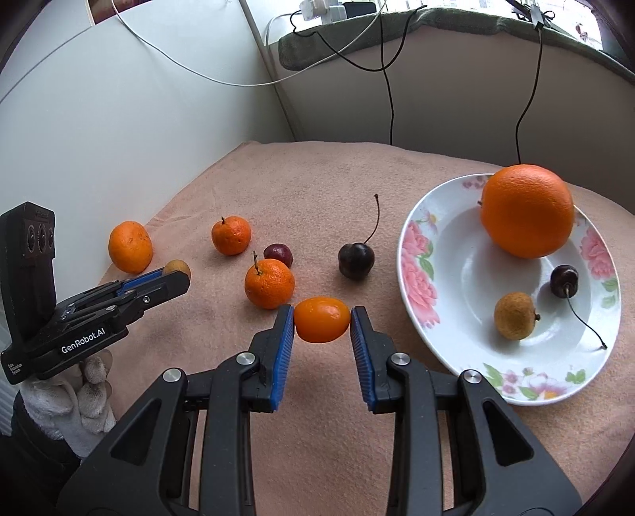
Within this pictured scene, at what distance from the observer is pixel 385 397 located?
0.213 feet

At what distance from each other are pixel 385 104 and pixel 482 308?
37.7cm

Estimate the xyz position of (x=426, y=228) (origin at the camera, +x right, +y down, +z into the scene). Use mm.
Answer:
(74, -16, 158)

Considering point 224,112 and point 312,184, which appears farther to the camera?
point 224,112

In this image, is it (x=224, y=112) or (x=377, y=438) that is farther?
(x=224, y=112)

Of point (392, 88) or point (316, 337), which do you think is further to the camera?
point (392, 88)

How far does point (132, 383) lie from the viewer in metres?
0.16

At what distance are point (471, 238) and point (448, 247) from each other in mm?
26

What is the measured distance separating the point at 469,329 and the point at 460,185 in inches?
4.50

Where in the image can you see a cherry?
(563,280)

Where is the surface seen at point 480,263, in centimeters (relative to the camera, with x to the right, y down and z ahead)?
(11.6, 0.9, 14.9)

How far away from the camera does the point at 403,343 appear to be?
0.14 meters

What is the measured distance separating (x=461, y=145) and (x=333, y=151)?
22.6cm

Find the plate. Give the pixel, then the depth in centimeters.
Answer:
(444, 349), 10.0 centimeters

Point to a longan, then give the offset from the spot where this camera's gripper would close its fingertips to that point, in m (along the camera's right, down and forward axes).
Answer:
[515, 315], offset (0.105, -0.002, -0.032)

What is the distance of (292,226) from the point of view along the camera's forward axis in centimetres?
23.6

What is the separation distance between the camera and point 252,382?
70 millimetres

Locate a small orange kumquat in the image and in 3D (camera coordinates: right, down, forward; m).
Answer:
[321,319], at (0.001, 0.032, 0.111)

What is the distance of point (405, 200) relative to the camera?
21.7 centimetres

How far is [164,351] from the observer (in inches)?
6.91

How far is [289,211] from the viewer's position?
9.98 inches
